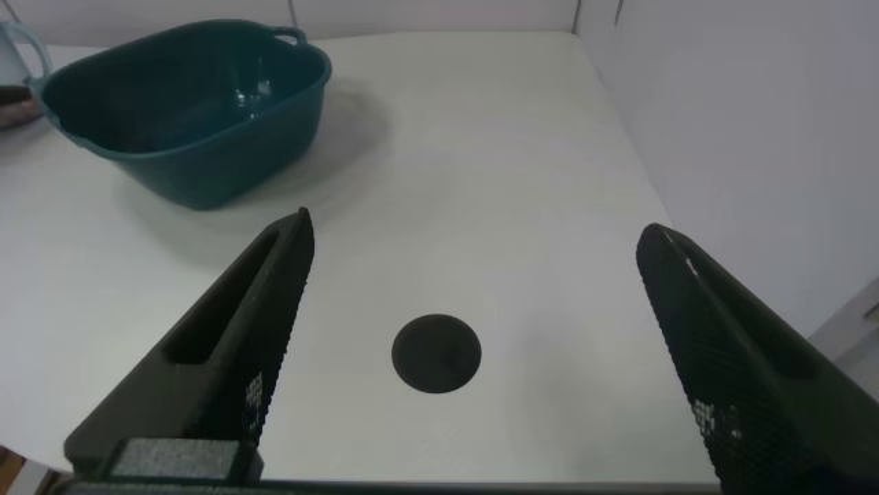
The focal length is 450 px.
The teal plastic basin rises 79 mm from the tabletop.
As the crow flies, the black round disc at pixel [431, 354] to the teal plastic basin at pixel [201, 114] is 378 mm.
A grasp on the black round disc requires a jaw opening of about 57 mm.
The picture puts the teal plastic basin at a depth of 476 mm.
